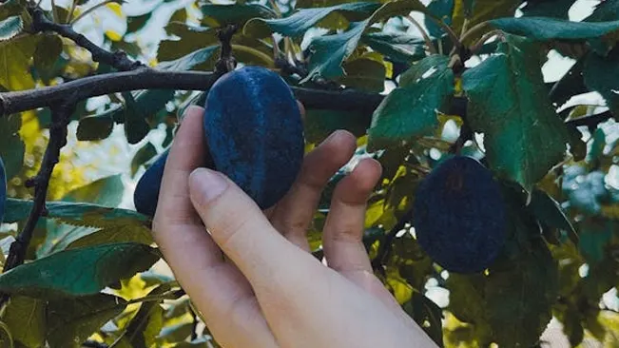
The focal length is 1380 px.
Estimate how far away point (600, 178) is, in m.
0.770
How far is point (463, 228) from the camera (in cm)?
74.6
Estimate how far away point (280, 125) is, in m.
0.597
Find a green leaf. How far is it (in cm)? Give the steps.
Pixel: (515, 112)
Endpoints: (506, 34), (532, 184)
Apparent size = √((532 - 506)² + (184 - 34)²) = 152 px
Actual size ≈ 6.8 cm
Depth = focal length · actual size / apparent size = 1380 · 6.8 / 152 = 61.7 cm
